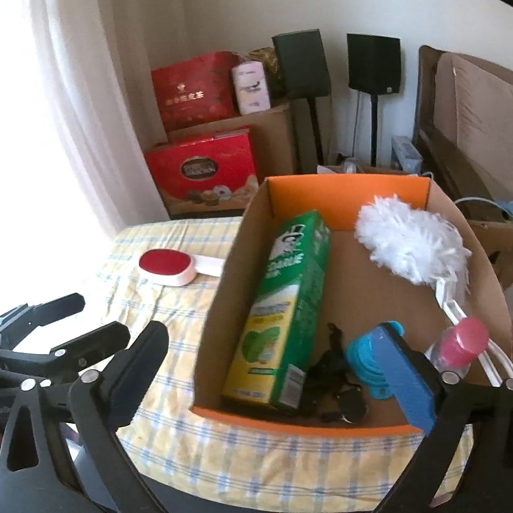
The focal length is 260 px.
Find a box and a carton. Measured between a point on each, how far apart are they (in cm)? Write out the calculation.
Box: pixel (227, 273), depth ≈ 23.4 cm
Carton: pixel (289, 306), depth ≈ 22.6 cm
Difference across the image ≈ 6.4 cm
Depth difference = 23.4 − 22.6 = 0.8 cm
Distance = √(difference across the image² + depth difference²) = √(6.4² + 0.8²) = 6.4 cm
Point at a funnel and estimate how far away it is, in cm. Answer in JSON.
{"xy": [363, 368], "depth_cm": 20.6}
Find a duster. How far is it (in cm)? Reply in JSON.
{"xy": [409, 240], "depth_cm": 21.0}
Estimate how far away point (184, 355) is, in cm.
27.0
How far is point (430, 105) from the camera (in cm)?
74.2
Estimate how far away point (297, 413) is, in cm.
19.9
